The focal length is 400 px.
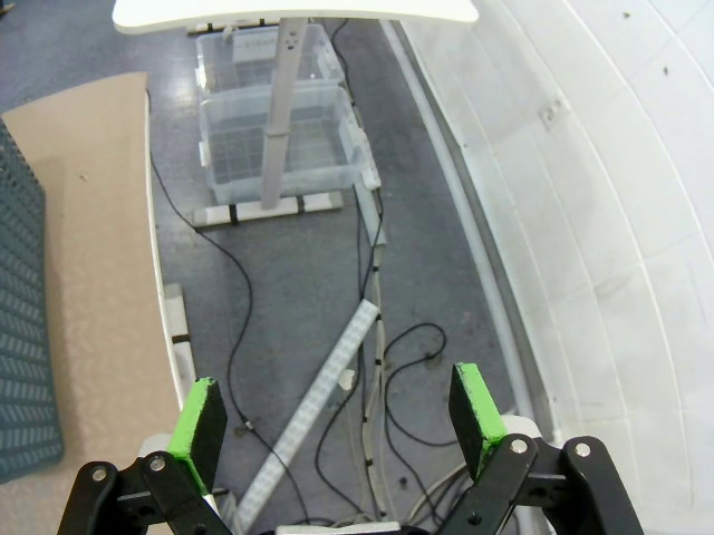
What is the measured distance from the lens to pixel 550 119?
41.02 inches

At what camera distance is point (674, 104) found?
639 mm

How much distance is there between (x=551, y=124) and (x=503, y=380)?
864mm

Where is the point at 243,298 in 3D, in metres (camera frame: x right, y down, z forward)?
(-0.350, 0.060, 1.219)

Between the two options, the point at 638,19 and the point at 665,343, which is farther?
the point at 665,343

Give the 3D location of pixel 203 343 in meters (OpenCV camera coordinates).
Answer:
(-0.460, 0.195, 1.149)

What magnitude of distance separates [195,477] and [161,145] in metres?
1.486

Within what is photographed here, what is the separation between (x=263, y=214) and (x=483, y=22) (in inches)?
40.33

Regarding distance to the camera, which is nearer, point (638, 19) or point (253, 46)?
point (638, 19)

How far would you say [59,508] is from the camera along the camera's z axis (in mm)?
245

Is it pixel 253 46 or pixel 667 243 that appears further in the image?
pixel 253 46

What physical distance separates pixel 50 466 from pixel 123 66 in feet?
5.639

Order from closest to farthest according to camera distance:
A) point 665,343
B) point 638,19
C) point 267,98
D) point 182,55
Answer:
point 638,19, point 665,343, point 267,98, point 182,55

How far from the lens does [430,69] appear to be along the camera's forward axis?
1.593 meters

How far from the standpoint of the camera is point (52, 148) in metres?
0.339

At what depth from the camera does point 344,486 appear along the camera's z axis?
110.9 cm

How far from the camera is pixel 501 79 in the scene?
3.914 ft

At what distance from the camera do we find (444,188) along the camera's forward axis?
1519 millimetres

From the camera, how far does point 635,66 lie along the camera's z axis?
2.310ft

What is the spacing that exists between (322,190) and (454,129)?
2.022 feet

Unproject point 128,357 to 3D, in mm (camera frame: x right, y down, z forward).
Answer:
(-195, 67, 305)

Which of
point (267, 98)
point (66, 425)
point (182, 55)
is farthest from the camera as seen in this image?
point (182, 55)

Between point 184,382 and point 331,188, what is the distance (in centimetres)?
79.7
